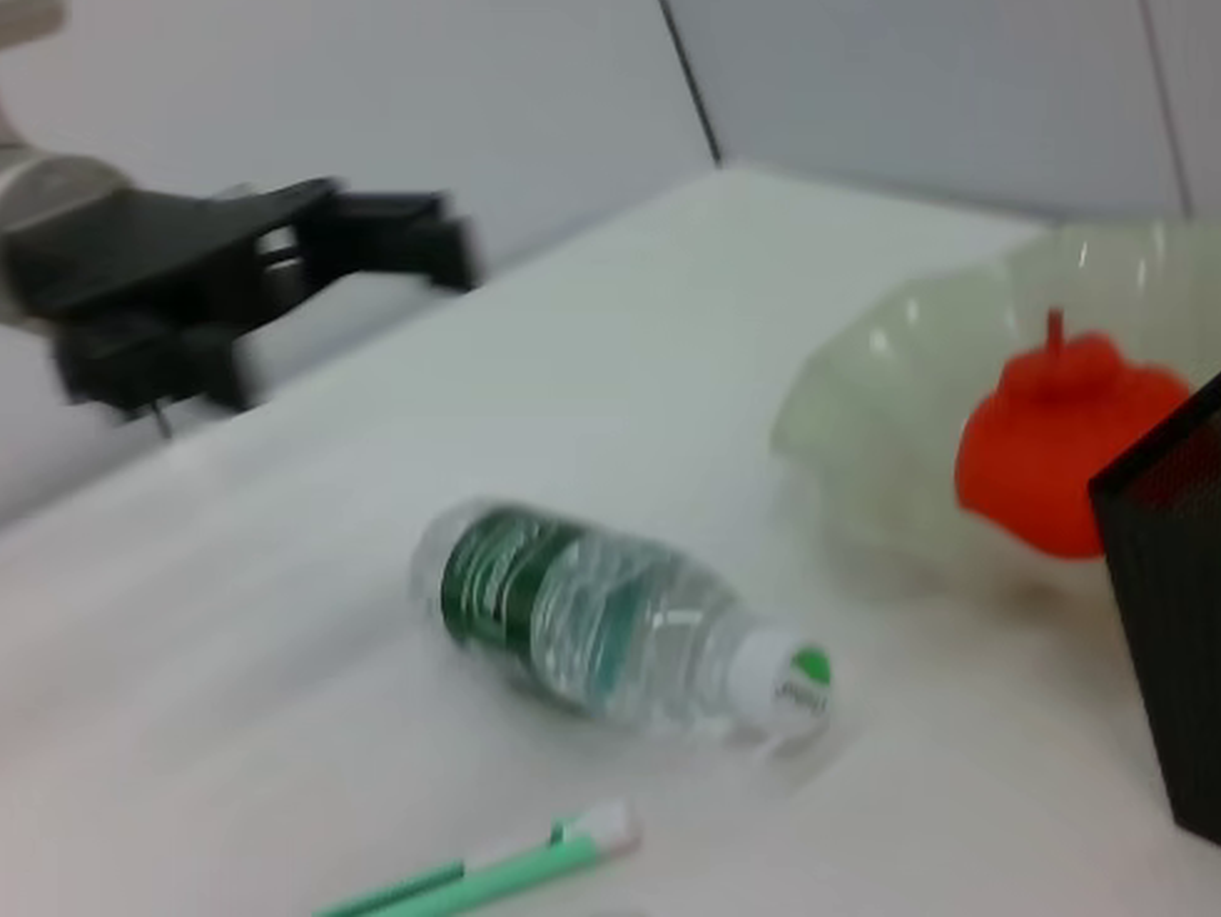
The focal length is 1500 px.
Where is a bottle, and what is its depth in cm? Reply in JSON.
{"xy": [606, 619], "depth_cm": 49.2}
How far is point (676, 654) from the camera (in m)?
0.484
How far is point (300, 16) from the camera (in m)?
0.903
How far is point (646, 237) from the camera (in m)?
0.958
